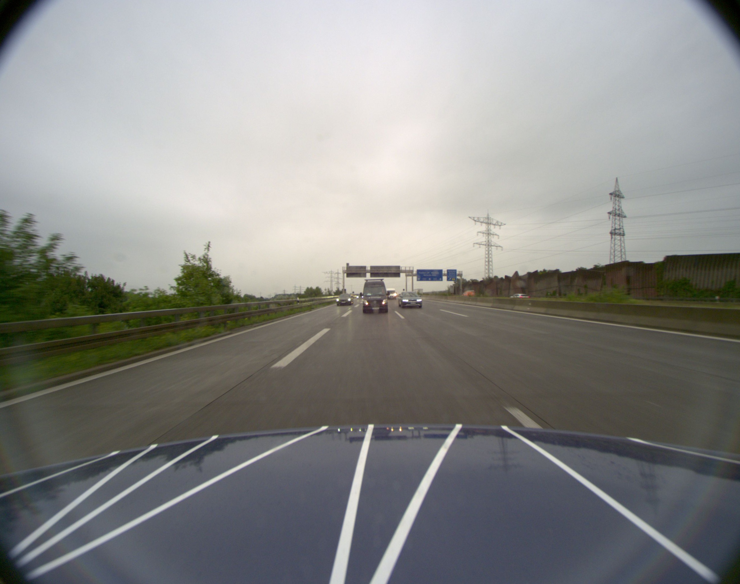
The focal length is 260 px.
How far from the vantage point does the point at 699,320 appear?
326 inches

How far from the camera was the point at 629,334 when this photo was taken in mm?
9185

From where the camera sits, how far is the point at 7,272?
8.08 meters

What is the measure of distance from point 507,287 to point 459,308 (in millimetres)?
45503

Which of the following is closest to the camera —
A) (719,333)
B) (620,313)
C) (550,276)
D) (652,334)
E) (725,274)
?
(719,333)

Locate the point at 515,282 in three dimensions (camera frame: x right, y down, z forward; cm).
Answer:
(3201, -277, 5774)

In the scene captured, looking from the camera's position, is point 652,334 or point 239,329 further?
point 239,329

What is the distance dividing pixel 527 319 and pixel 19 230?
68.1ft

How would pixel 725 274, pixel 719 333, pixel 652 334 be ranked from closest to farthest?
pixel 719 333 < pixel 652 334 < pixel 725 274

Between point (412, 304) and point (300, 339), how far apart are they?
61.4 feet

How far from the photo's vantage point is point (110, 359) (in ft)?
20.7

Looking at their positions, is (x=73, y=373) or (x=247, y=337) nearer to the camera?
(x=73, y=373)

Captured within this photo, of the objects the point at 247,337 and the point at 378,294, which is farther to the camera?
the point at 378,294

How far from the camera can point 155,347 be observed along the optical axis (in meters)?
7.46

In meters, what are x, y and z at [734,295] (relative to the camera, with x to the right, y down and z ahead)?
(31.60, 0.05, 22.61)

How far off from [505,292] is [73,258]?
223ft

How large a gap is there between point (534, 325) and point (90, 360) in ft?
49.6

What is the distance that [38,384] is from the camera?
479cm

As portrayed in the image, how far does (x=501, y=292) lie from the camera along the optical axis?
2531 inches

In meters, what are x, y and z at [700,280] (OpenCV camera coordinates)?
(31.77, -1.41, 25.11)

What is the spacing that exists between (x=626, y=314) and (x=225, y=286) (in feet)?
76.9

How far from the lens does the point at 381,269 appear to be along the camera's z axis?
7726 cm

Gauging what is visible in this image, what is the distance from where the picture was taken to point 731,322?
752 centimetres
